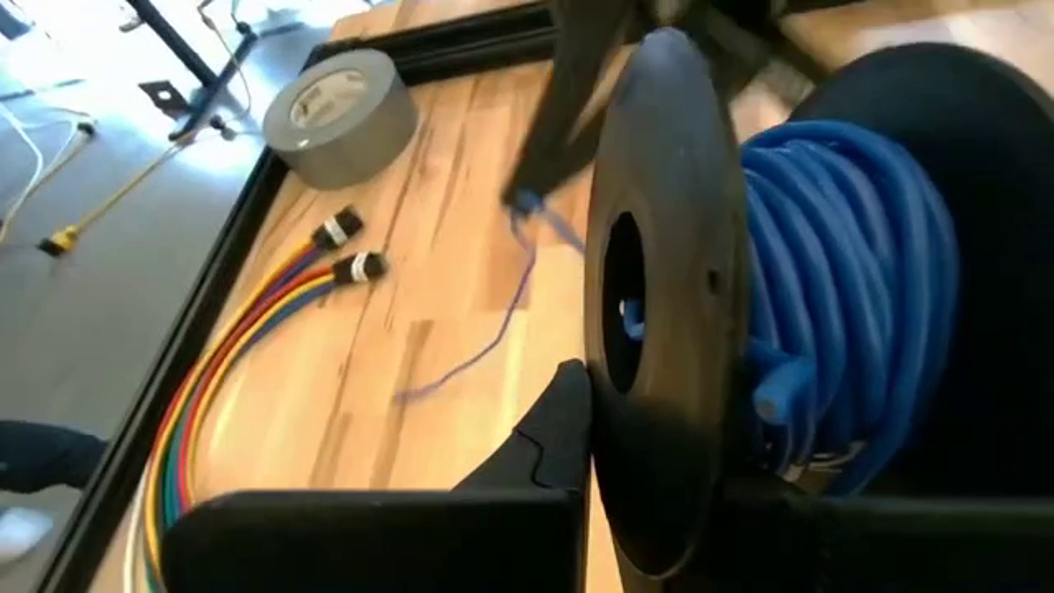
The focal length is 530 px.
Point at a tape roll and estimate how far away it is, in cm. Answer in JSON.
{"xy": [341, 114], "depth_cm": 47.1}
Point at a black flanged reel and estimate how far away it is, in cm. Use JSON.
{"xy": [931, 93], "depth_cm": 8.0}
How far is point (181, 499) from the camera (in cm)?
34.7
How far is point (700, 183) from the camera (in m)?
0.061
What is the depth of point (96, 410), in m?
1.588
